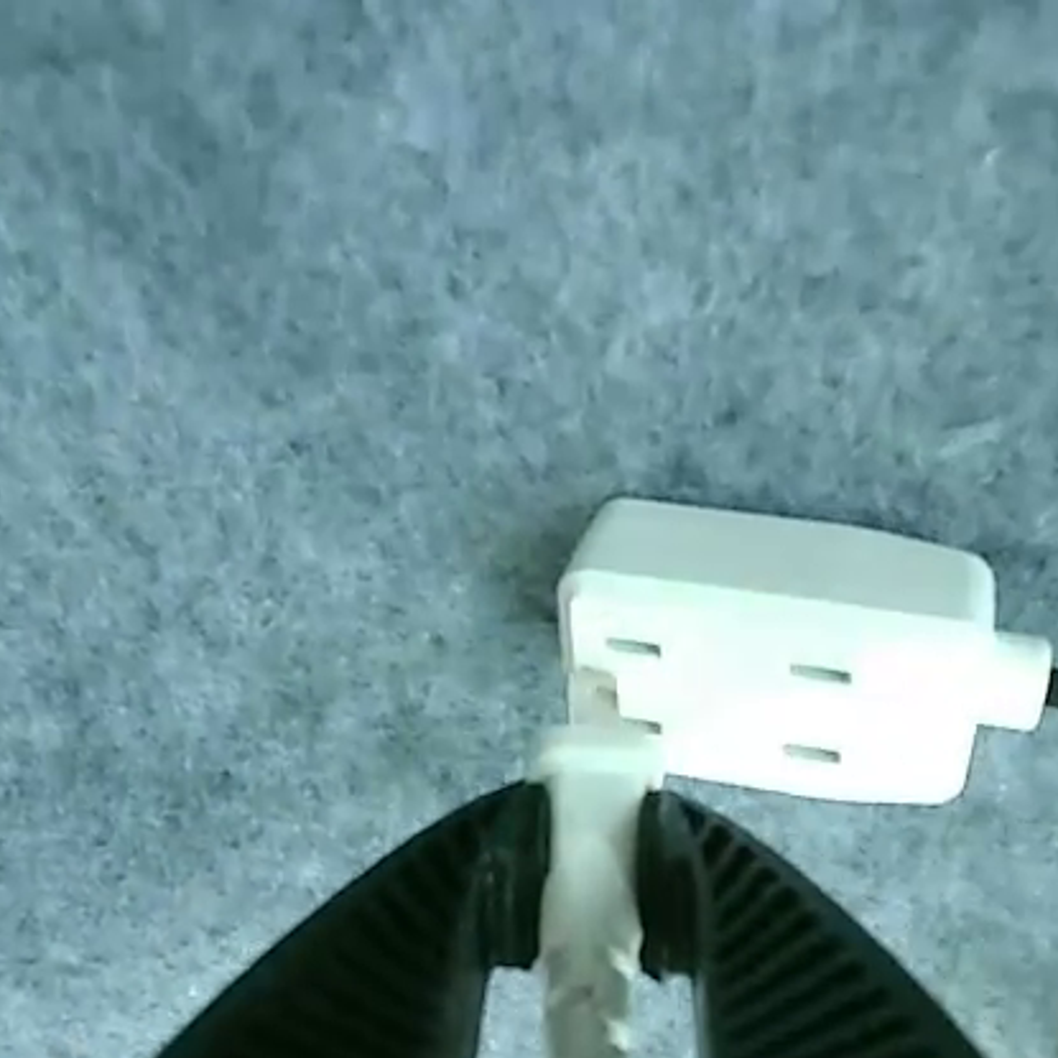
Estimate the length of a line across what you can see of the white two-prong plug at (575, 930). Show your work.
Actual span ≈ 1.1 cm
Edges: (538, 928), (640, 936)
Span in pixels = √((640 − 538)² + (936 − 928)²) = 102 px
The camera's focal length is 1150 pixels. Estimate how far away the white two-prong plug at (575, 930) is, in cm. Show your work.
Depth = focal length × actual span / span in pixels = 1150 × 1.1 / 102 = 12.4 cm
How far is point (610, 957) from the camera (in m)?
0.119
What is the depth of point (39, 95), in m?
0.131
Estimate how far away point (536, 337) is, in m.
0.138
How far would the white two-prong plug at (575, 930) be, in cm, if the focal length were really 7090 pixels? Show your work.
Depth = focal length × actual span / span in pixels = 7090 × 1.1 / 102 = 76.5 cm
